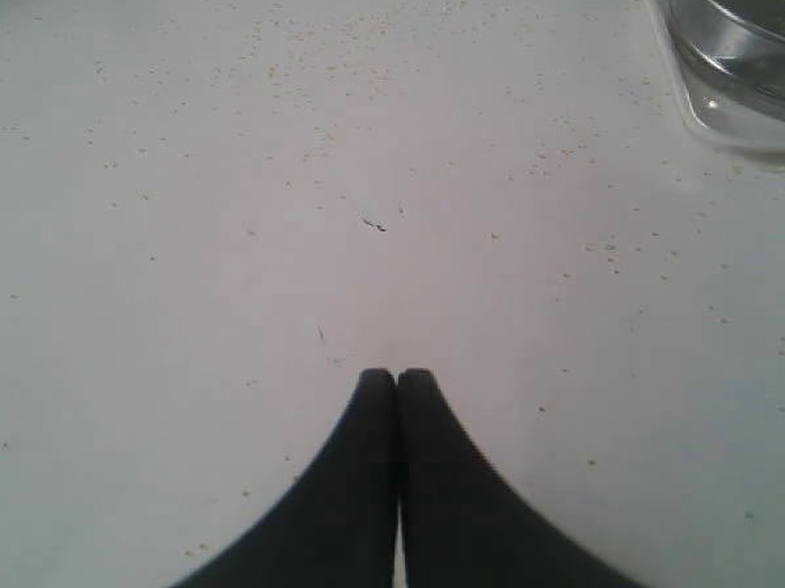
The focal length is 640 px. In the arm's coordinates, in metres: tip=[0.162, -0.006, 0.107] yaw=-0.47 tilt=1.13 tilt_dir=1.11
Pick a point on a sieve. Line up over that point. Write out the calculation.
Sieve: at (741, 26)
Where the gripper would land: below the picture
Offset right in the picture ≈ 0.181 m
Offset up in the picture ≈ 0.255 m
Picture right, in the arm's axes = (cos(yaw), sin(yaw)) = (cos(-0.47), sin(-0.47)) = (0.892, -0.453)
Picture up, in the arm's axes = (-sin(yaw), cos(yaw)) = (0.453, 0.892)
Move = offset right × picture right + offset up × picture up = 0.181 × (0.892, -0.453) + 0.255 × (0.453, 0.892) = (0.277, 0.145) m
New position = tip + move = (0.162, -0.006) + (0.277, 0.145) = (0.439, 0.139) m
Length of the move = √(0.277² + 0.145²) = 0.313 m
Lined up before moving (within 0.02 m)? 0.313 ≥ 0.02, so no
